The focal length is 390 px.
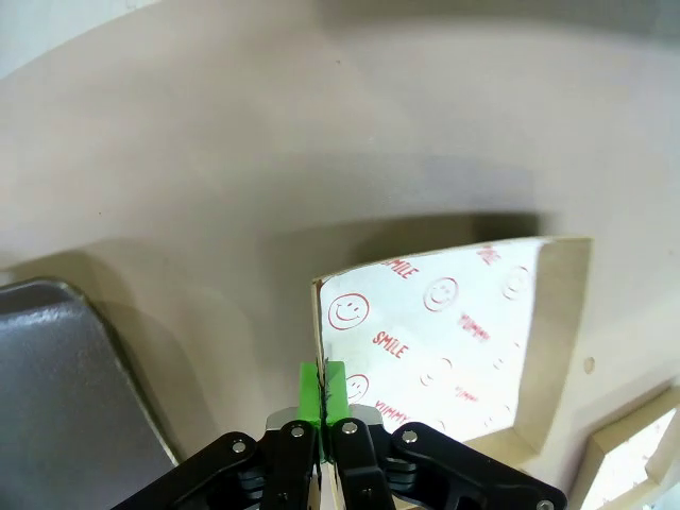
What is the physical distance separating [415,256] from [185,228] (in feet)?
0.33

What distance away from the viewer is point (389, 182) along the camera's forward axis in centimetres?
16.7

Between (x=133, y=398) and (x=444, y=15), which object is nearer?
(x=444, y=15)

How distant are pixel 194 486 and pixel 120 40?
6.84 inches

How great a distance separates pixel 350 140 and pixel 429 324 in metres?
0.09

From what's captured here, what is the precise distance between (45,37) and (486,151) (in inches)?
8.81

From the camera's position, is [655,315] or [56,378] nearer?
[56,378]

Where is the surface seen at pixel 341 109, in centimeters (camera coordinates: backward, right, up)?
(-15.5, 0.4, 6.5)

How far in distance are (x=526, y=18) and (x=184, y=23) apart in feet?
0.53

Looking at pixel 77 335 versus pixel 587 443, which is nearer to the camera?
pixel 77 335

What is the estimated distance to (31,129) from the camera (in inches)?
5.46

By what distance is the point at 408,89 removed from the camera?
155mm

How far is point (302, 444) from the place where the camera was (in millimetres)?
93

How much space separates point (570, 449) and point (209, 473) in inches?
11.54

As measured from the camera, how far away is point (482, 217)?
177mm

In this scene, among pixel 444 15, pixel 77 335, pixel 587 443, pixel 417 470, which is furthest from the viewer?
pixel 587 443

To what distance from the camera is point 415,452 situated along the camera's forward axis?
0.09m

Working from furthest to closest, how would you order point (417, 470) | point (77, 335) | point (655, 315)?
point (655, 315) > point (77, 335) > point (417, 470)

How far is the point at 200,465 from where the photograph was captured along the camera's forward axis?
0.273 feet

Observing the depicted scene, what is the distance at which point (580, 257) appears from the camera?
0.15m

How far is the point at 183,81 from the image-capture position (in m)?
0.14

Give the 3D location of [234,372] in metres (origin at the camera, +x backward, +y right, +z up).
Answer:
(-0.188, -0.051, -0.056)

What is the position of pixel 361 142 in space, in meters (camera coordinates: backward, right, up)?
(-0.161, 0.012, 0.052)
